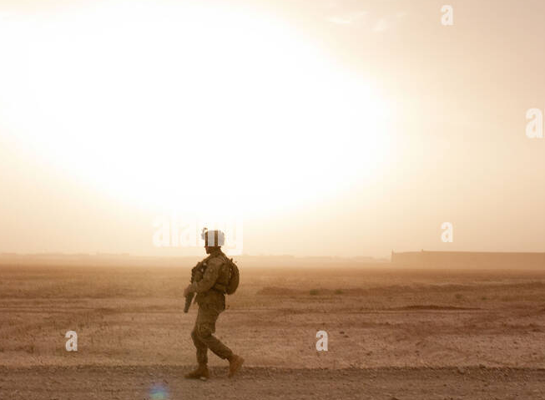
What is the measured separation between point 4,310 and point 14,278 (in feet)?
127

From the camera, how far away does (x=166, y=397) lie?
8929mm

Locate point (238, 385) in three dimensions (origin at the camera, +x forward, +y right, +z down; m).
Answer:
(9.89, -0.56, 3.05)

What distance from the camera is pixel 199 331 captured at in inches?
418

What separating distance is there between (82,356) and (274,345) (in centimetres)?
535

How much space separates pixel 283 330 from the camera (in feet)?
64.8

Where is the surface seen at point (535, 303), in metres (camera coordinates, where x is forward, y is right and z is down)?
(35.49, 14.32, 5.84)

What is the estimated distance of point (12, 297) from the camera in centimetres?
3373

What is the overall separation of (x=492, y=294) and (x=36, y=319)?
1299 inches

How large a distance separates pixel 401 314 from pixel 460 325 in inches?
174

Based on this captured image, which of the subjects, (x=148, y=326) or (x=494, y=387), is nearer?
(x=494, y=387)

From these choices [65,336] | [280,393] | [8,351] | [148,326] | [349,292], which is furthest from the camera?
[349,292]

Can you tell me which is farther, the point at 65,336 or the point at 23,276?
the point at 23,276

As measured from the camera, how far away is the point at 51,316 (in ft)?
75.4

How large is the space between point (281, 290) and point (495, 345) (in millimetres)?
27586

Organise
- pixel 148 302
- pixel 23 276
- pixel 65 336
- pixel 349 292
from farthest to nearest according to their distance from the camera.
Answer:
pixel 23 276 > pixel 349 292 > pixel 148 302 > pixel 65 336

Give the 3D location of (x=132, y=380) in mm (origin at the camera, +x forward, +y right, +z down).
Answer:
(9825, -2325, 3001)

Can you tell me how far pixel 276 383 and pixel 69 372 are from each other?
3.56 metres

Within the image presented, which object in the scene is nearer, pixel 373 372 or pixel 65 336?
pixel 373 372

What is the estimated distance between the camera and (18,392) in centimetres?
866

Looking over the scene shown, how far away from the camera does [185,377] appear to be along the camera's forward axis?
1031 centimetres

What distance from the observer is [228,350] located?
1063 cm

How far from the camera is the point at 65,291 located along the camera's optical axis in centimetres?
4039
